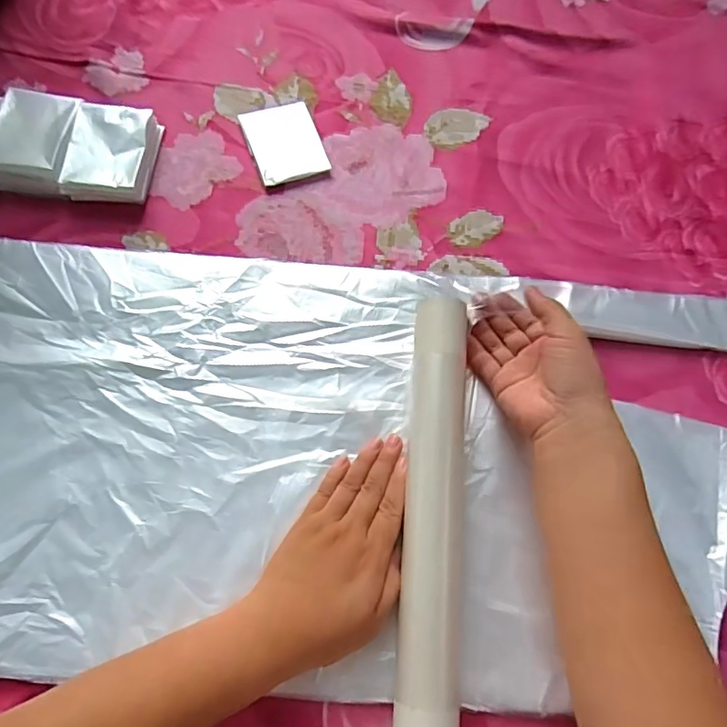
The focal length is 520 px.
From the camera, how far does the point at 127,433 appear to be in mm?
386

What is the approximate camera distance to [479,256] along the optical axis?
45.0cm

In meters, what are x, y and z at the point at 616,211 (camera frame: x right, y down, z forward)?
(0.229, -0.138, 0.470)

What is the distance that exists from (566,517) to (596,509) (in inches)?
0.70

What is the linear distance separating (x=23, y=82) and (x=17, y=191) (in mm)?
124

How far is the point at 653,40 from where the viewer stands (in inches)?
21.11

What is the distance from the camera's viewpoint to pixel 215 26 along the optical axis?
52.6 cm

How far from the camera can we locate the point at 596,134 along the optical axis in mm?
495

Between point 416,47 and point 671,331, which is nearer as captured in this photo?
point 671,331

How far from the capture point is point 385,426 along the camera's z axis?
39.4 centimetres

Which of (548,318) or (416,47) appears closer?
(548,318)

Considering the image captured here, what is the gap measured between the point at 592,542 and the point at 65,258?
0.44m

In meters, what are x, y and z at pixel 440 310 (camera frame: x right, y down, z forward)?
(0.058, -0.040, 0.388)

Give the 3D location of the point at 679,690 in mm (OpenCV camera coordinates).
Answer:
(159, 165, 262)

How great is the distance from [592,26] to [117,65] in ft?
1.58

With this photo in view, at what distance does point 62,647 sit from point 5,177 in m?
0.37

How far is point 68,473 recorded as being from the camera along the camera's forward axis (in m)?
0.38

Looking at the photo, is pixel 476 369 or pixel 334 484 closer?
pixel 334 484

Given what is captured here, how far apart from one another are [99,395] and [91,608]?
0.485 ft

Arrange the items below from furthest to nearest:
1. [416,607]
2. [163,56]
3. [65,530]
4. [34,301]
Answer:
[163,56] → [34,301] → [65,530] → [416,607]

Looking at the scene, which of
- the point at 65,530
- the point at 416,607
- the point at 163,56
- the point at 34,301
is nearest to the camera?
the point at 416,607

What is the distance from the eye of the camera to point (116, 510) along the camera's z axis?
0.37 meters

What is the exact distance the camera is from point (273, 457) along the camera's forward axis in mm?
381
